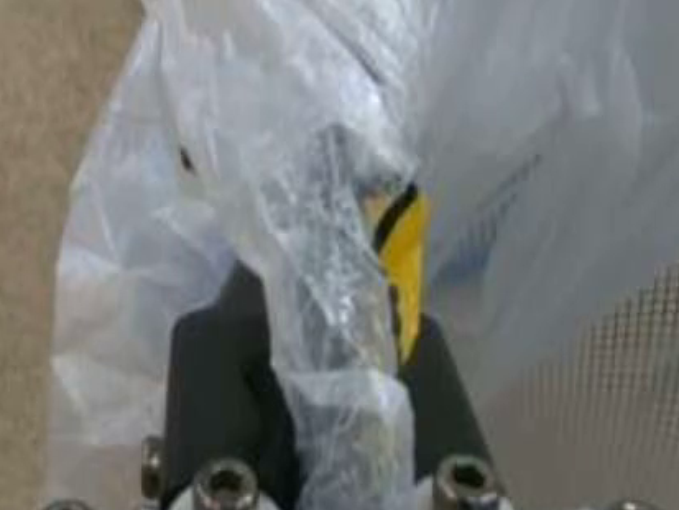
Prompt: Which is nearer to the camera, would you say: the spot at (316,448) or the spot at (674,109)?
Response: The spot at (316,448)

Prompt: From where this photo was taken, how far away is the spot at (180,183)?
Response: Around 0.135 m

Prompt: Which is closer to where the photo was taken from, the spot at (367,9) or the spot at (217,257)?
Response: The spot at (367,9)

